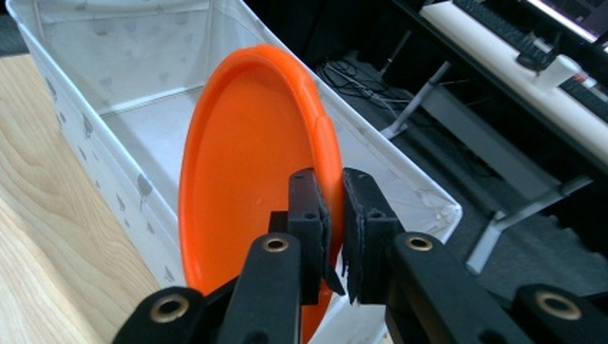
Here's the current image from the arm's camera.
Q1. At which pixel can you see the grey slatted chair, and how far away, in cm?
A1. I can't spot any grey slatted chair.

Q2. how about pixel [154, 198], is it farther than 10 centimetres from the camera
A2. yep

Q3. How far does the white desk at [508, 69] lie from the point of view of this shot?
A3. ~98.7 centimetres

